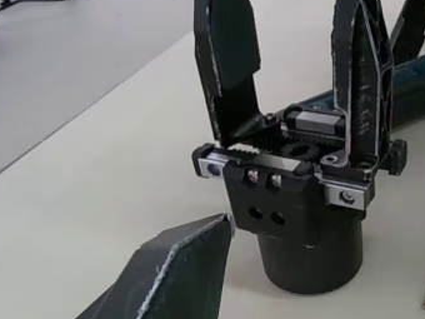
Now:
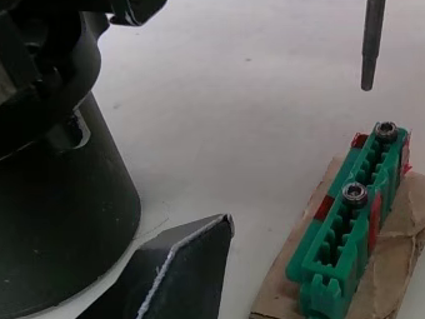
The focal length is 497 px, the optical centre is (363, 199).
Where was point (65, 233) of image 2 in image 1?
[345, 256]
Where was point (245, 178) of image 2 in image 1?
[412, 240]
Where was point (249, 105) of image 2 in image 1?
[409, 201]
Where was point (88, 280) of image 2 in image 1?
[345, 281]
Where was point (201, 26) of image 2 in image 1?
hidden
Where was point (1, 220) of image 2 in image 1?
[332, 247]
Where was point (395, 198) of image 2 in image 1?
out of view
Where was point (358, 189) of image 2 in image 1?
out of view
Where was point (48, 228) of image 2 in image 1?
[342, 253]
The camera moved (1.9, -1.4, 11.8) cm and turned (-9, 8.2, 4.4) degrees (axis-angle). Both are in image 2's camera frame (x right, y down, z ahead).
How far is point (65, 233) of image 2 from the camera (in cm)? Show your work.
Same point in image 1: (345, 256)
Lens distortion: small
Without the rotation = (345, 256) rotated by (9, -8.2, -4.4) degrees = (275, 182)
Shift in x = 275 - 65 = 210 px
Pixels from centre = 275 - 363 = -88 px
Depth = (focal length * move right - pixels from centre * move ahead) / shift = (497 * 1.9 - (-88) * 11.8) / 210 = (944.3 - (-1038.4)) / 210 = 1982.7 / 210 = 9.4 cm
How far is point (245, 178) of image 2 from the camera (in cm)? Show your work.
Same point in image 1: (412, 240)
Lens distortion: small
Without the rotation = (412, 240) rotated by (9, -8.2, -4.4) degrees = (341, 161)
Shift in x = 341 - 245 = 96 px
Pixels from centre = 341 - 363 = -22 px
Depth = (focal length * move right - pixels from centre * move ahead) / shift = (497 * 1.9 - (-22) * 11.8) / 96 = (944.3 - (-259.6)) / 96 = 1203.9 / 96 = 12.5 cm
